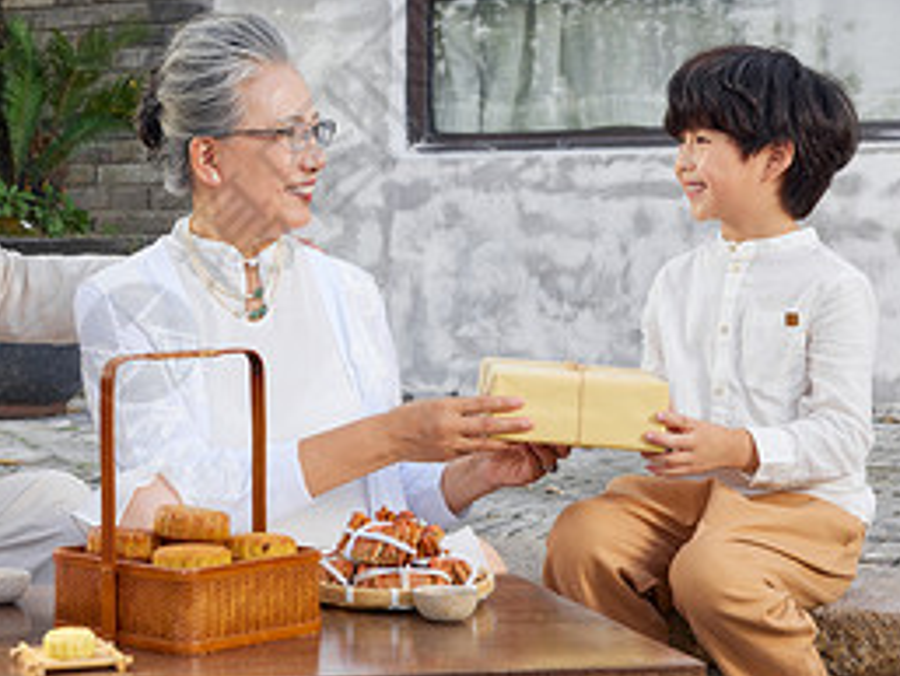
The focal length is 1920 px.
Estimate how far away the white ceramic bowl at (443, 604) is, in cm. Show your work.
Edges: (411, 598), (482, 599)
Real span ≈ 8.7 cm
Apparent span = √((482 − 411)² + (599 − 598)²) = 71 px
Distance = focal length × real span / apparent span = 1920 × 8.7 / 71 = 235.3 cm
